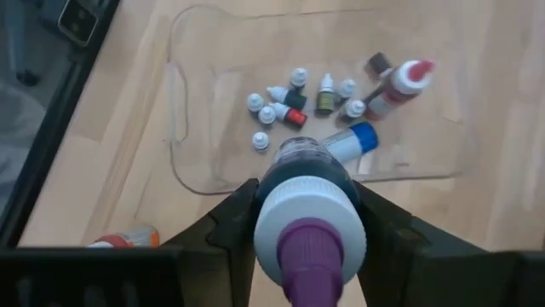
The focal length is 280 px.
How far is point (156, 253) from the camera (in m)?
0.034
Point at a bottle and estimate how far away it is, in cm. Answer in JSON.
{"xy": [407, 81], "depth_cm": 24.3}
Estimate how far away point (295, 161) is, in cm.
8.9
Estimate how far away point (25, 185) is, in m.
0.324
